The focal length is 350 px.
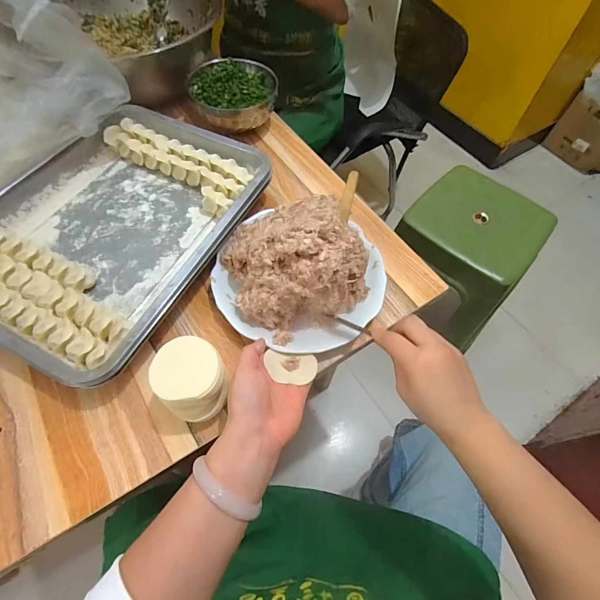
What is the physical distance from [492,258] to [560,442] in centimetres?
48.5

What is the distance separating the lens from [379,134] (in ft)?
3.254

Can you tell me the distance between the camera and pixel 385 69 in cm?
104.9

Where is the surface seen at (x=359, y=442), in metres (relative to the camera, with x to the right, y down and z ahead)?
(0.175, 0.420, 1.015)

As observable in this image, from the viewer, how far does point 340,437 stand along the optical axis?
1.027 m

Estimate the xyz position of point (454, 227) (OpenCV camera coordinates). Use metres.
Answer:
(0.369, -0.173, 0.824)

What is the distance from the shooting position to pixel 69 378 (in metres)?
0.328

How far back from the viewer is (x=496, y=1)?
1226mm

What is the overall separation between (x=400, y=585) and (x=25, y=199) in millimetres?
708

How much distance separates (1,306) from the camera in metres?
0.391

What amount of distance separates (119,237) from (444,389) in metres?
0.440

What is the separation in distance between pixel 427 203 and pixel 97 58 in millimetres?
696

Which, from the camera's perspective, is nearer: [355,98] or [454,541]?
[454,541]

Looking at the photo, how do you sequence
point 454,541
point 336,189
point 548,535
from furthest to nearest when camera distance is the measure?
1. point 336,189
2. point 454,541
3. point 548,535

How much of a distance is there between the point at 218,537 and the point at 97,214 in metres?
0.441

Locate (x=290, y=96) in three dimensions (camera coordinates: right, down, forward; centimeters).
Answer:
(-2.4, -51.1, 86.5)

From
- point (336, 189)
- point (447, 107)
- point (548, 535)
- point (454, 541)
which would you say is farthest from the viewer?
point (447, 107)

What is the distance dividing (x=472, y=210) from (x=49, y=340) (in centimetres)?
86.9

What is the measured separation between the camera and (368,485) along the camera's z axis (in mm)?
854

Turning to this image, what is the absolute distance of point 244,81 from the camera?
0.606 metres

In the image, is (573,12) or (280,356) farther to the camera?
(573,12)

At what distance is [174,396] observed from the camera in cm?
31.1

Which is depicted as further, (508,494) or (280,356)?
(280,356)
